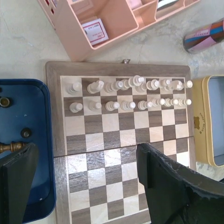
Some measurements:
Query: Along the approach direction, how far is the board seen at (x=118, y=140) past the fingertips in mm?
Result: 115
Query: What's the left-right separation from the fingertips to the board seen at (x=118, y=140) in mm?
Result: 39 to the right
